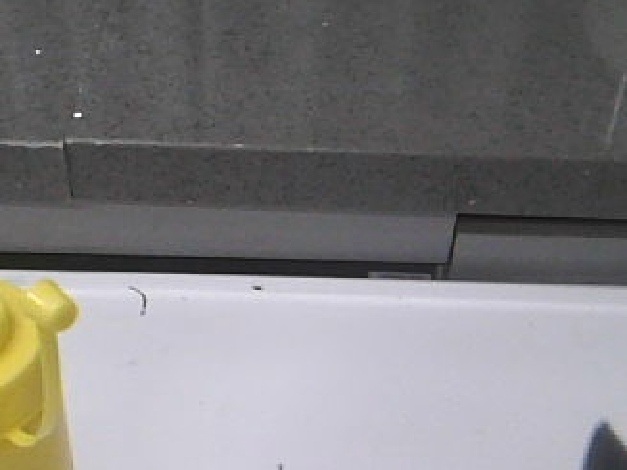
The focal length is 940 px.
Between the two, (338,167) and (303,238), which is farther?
(303,238)

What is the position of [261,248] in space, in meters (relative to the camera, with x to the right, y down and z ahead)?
(-0.031, 0.008, 0.571)

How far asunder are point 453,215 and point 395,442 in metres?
0.15

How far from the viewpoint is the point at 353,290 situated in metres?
0.57

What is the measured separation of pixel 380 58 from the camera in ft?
2.00

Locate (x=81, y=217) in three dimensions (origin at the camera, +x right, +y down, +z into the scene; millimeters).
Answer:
(-137, -10, 548)

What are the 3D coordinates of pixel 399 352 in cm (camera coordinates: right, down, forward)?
(4.8, 6.5, 52.9)

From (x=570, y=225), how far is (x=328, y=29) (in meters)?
0.20

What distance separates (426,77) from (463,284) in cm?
12.8

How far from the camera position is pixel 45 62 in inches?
22.77

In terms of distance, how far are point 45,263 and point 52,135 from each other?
0.311ft

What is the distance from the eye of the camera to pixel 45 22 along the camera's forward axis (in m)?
0.62

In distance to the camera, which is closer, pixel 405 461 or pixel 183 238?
pixel 405 461

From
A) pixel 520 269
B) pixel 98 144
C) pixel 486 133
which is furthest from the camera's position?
pixel 520 269

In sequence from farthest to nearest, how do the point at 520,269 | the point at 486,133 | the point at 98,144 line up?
the point at 520,269, the point at 486,133, the point at 98,144

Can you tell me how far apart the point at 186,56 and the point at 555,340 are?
28.1 cm

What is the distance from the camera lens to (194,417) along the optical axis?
1.568ft

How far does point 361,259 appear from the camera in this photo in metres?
0.58

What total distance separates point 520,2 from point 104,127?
0.33 meters

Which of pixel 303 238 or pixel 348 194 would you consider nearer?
pixel 348 194

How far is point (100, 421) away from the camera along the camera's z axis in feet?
1.55

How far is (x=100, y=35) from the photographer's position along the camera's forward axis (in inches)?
24.10

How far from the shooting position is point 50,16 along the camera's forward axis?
632mm
